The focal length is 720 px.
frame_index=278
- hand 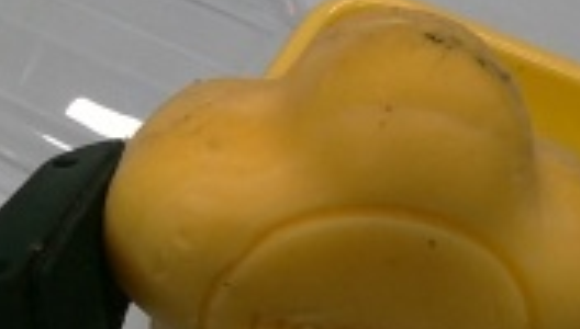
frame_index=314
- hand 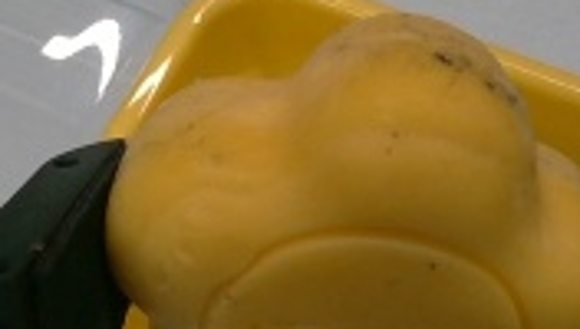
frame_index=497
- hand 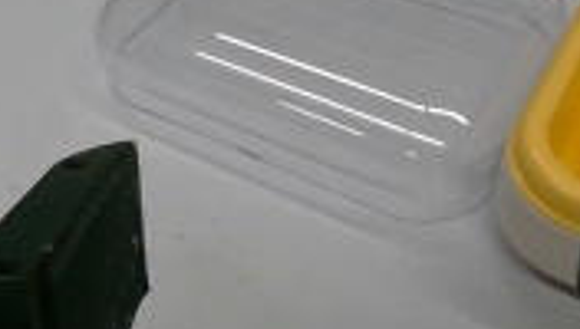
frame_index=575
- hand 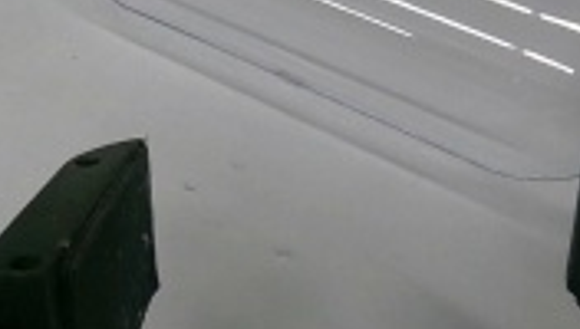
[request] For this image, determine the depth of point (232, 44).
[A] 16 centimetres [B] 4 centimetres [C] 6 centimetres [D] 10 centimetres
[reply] [A]
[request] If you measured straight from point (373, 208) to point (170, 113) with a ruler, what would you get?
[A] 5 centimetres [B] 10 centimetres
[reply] [A]
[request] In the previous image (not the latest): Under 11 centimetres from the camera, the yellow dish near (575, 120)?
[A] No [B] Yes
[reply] [A]
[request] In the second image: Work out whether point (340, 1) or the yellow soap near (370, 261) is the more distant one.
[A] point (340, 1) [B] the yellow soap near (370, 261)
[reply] [A]
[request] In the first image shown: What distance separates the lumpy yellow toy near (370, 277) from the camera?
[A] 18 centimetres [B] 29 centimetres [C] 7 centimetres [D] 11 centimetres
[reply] [C]
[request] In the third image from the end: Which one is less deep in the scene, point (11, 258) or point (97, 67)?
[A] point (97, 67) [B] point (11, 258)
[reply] [B]
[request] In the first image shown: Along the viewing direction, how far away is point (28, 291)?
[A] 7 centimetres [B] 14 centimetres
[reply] [A]
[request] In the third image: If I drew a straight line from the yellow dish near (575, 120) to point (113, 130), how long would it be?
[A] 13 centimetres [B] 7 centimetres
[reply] [A]
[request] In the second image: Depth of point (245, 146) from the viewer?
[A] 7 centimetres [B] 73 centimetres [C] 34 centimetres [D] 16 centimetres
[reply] [A]
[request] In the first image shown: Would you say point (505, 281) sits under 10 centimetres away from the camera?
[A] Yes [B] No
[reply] [A]
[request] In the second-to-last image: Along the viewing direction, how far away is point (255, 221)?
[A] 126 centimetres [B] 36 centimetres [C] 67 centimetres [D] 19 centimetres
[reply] [D]
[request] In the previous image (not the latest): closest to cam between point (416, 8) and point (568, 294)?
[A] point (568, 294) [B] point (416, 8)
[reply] [A]
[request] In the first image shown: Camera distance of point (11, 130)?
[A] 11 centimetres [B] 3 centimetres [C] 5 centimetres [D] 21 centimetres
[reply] [D]
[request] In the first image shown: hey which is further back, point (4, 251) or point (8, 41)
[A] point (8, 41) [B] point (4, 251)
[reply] [A]
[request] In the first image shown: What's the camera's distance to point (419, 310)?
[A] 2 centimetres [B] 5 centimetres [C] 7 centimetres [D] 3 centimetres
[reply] [C]
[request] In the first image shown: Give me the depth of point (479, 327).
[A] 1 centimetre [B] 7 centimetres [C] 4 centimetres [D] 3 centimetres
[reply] [B]
